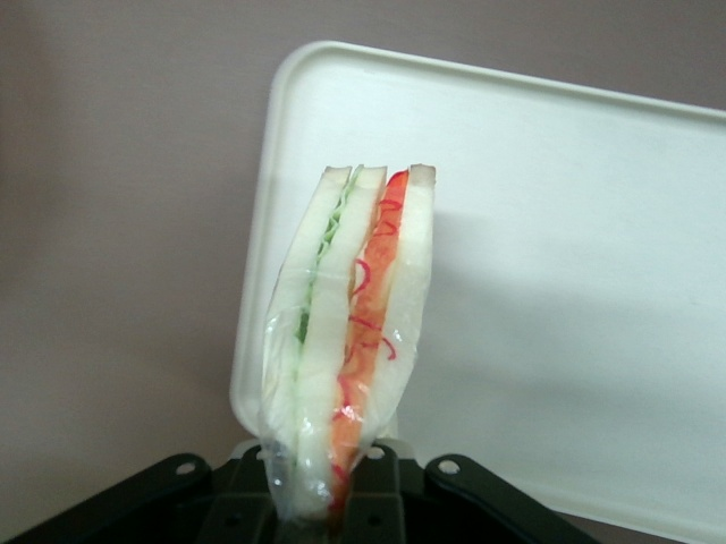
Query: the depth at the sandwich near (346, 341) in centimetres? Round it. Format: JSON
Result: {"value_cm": 13}
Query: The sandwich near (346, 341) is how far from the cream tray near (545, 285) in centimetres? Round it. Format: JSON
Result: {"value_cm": 20}
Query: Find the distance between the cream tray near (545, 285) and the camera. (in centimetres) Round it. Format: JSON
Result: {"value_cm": 28}
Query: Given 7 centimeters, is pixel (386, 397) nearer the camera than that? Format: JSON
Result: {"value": false}
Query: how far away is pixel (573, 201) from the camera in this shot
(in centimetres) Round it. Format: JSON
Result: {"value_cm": 27}
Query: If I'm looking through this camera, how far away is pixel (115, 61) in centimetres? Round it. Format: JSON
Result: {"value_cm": 29}
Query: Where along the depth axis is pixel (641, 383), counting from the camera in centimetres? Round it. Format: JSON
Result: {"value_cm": 29}
